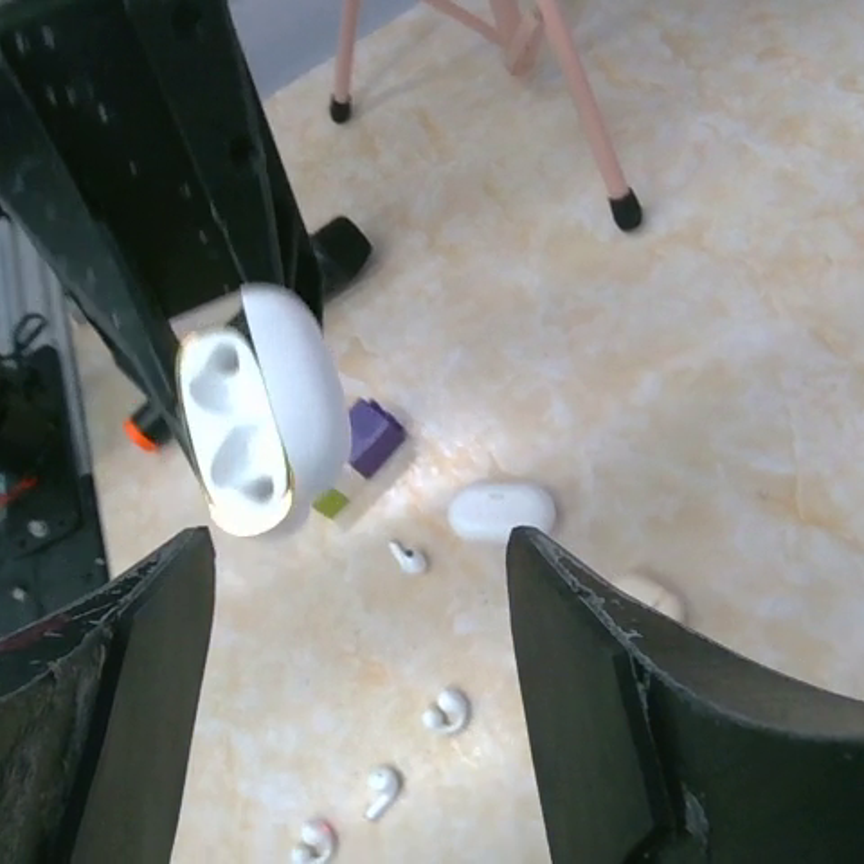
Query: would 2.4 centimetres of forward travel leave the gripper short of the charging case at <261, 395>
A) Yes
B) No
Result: A) Yes
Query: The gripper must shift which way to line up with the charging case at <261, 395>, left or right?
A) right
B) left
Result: B) left
